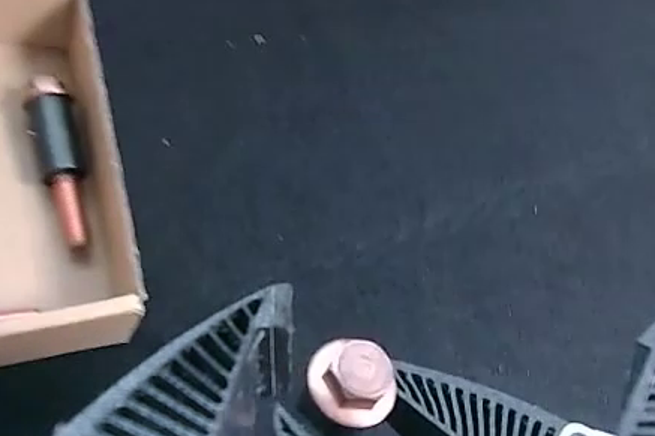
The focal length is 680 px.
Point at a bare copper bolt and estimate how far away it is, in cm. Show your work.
Pixel: (351, 387)
Opposite edges: (352, 340), (352, 427)
Size in the image = 427 - 340 = 87 px
Actual size: about 1.9 cm
Depth = focal length * actual size / size in the image = 680 * 1.9 / 87 = 14.9 cm
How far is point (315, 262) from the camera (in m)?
0.320
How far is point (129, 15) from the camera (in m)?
0.352
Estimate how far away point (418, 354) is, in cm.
31.5
